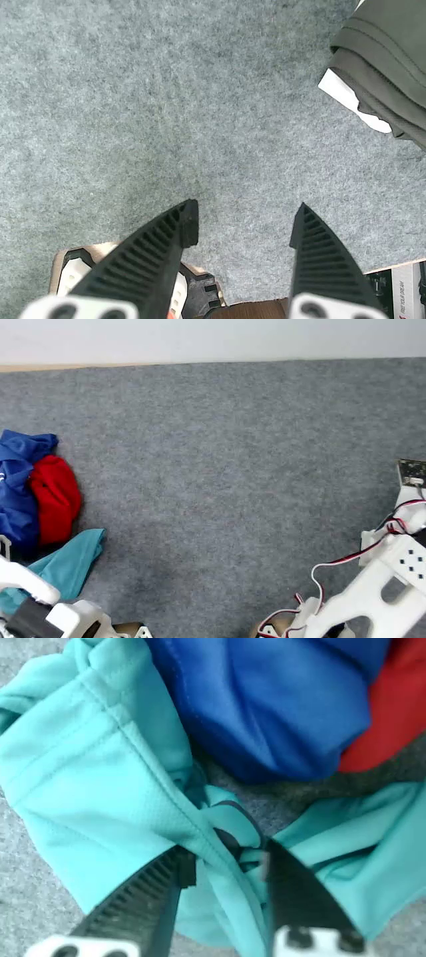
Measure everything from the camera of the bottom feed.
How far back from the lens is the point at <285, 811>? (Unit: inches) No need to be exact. 7 in
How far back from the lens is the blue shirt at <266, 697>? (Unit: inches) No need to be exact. 4 in
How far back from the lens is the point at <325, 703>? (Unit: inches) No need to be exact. 3 in
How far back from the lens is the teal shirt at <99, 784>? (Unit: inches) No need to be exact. 4 in
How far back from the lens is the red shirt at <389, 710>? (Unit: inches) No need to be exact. 4 in
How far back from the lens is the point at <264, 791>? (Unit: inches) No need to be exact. 6 in
